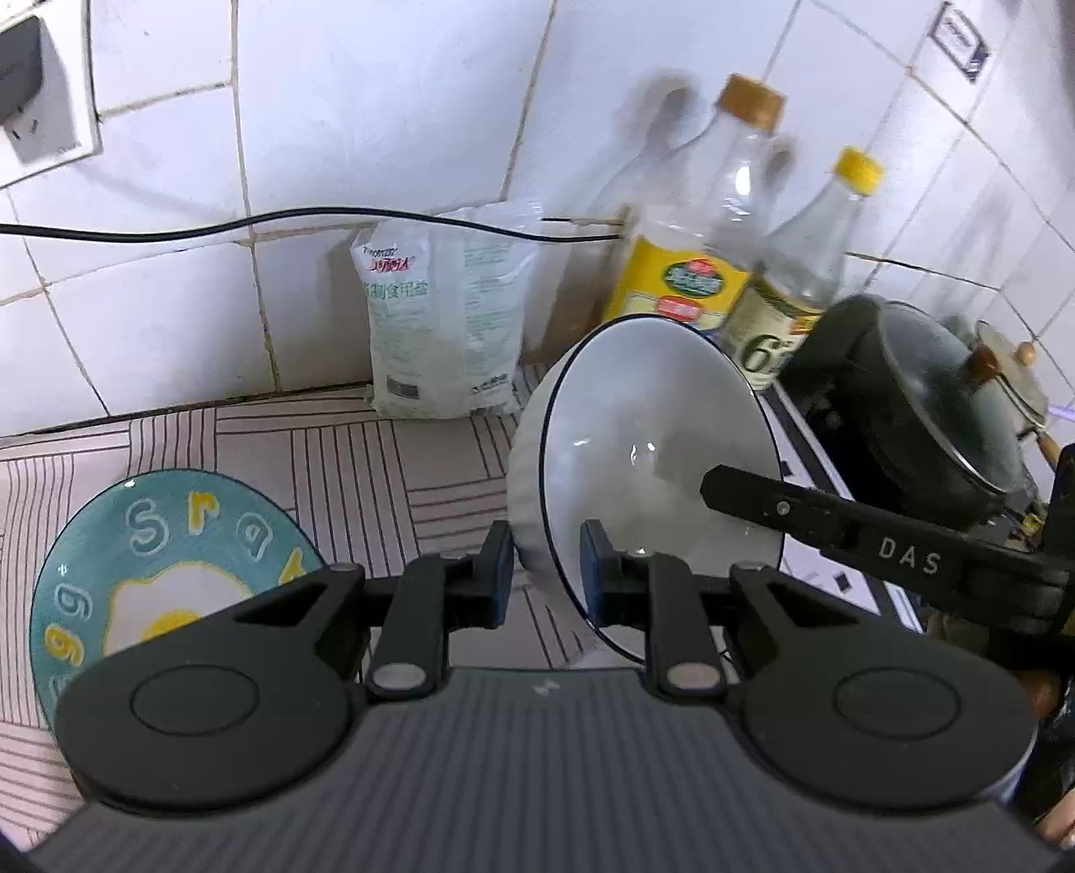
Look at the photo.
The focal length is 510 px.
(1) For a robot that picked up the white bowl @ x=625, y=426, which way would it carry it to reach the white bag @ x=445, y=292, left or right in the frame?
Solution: left
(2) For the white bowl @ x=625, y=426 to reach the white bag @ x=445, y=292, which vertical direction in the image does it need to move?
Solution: up
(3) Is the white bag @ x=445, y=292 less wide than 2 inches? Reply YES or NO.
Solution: NO
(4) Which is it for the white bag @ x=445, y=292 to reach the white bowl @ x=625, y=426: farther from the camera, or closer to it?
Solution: closer
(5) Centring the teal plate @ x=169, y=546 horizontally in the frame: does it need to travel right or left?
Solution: right
